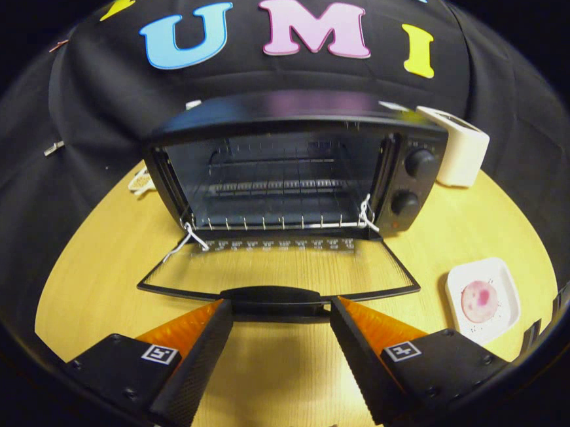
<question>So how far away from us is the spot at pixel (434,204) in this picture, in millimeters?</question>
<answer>Somewhere near 372 mm.</answer>
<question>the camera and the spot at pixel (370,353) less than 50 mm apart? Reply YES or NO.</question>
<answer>NO</answer>
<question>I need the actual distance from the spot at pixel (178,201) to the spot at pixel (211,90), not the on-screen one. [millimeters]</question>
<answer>They're about 536 mm apart.</answer>
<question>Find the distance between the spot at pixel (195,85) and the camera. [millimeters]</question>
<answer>I'd estimate 509 mm.</answer>
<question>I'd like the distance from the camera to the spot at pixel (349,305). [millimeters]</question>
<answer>About 128 mm from the camera.</answer>
